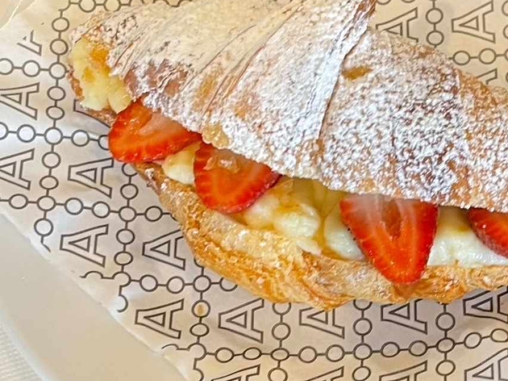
- the red strawberry slice at column 392, row 233 measured width: 29 millimetres.
- the whipped cream filling at column 322, row 203 distance from lens: 347 millimetres.
